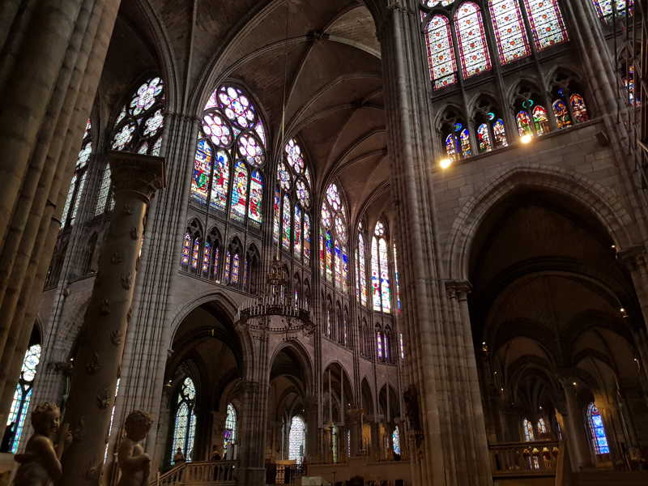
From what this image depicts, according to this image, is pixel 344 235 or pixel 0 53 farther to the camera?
pixel 344 235

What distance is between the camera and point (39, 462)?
11.9 feet

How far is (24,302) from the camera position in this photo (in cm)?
391

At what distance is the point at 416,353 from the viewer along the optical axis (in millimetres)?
10031

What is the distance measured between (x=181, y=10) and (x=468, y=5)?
11.0 meters

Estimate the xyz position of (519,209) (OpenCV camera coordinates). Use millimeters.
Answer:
(5184, -891, 12570)

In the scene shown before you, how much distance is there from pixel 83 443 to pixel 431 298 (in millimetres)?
7443

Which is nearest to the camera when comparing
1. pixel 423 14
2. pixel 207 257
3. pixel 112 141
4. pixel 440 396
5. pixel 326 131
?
pixel 440 396

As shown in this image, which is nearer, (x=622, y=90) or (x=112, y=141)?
(x=622, y=90)

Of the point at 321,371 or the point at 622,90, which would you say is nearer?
the point at 622,90

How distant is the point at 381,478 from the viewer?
14.0m

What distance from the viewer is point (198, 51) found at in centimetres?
1923

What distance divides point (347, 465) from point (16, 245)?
13298 millimetres

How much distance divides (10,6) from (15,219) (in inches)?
76.3

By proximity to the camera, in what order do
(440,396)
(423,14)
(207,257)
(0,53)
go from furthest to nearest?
(207,257)
(423,14)
(440,396)
(0,53)

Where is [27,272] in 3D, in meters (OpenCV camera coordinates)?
(-2.47, 0.25, 3.95)

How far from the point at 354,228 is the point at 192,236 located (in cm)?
1293

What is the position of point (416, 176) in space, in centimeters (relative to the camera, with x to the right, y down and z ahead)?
(230, -166, 1178)

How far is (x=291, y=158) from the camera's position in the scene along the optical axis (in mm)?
24953

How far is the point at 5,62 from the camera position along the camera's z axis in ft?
13.3

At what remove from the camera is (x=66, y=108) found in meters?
4.54

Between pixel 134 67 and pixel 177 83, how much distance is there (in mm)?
4895

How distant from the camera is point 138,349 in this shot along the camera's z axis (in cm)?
1395
